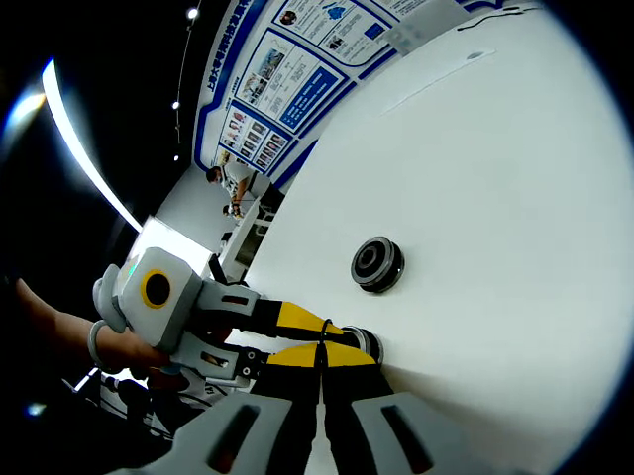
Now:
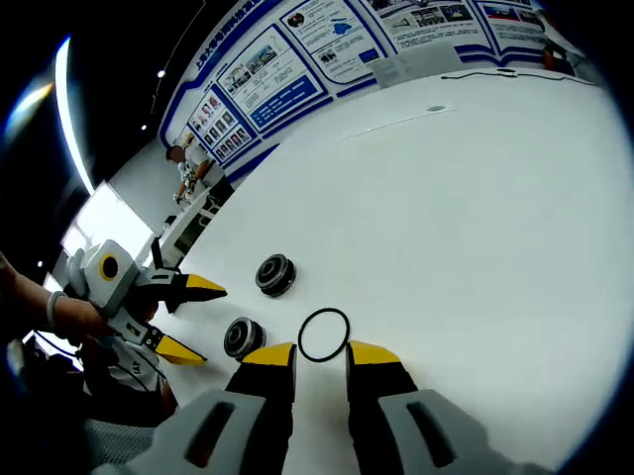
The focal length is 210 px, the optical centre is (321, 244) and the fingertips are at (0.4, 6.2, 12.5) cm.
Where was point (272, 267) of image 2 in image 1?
[375, 255]
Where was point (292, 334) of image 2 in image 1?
[412, 337]
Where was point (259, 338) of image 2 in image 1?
[376, 347]
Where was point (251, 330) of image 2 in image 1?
[363, 339]
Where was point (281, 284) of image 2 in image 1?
[390, 275]
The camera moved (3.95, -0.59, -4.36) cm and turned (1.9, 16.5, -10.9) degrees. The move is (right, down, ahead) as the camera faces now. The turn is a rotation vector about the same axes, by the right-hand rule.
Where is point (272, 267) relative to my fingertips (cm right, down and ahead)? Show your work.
In image 1: (375, 255)
Lens distortion: small
With the camera's turn undone = (375, 255) rotated by (-1.9, -16.5, 10.9) degrees = (310, 266)
Parallax in x = 310 - 272 = 38 px
Pixels from centre = 310 - 321 = -11 px
Depth = (focal length * move right - pixels from centre * move ahead) / parallax = (210 * 3.95 - (-11) * (-4.36)) / 38 = (829.5 - 47.96) / 38 = 781.54 / 38 = 20.6 cm
Right of the camera = (x - centre x) * depth / focal length = (272 - 321) * 20.6 / 210 = -4.8 cm
Down from the camera = (y - centre y) * depth / focal length = (267 - 244) * 20.6 / 210 = 2.3 cm
From the fingertips = (right, down, depth) - fingertips = (-4.8, 2.3, 20.6) - (0.4, 6.2, 12.5) = (-5.2, -3.9, 8.1) cm
Between the fingers? no
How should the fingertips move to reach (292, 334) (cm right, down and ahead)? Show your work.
In image 1: (412, 337)
Lens distortion: too large to triangulate
Estimated depth: about 16.0 cm
Right of the camera: about -2.3 cm
Down from the camera: about 7.4 cm
From the fingertips = (right, down, depth) - fingertips = (-2.3, 7.4, 16.0) - (0.4, 6.2, 12.5) = (-2.7, 1.2, 3.5) cm
Between the fingers? no
